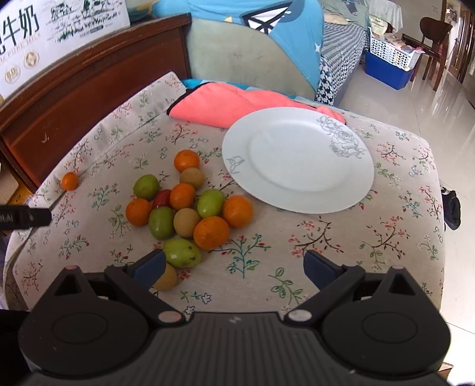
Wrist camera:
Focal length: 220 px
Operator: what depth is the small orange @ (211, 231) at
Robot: 20 centimetres
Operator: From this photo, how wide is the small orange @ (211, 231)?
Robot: 3 centimetres
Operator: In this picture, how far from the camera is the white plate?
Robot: 28 centimetres
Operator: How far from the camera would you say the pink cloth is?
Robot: 34 centimetres
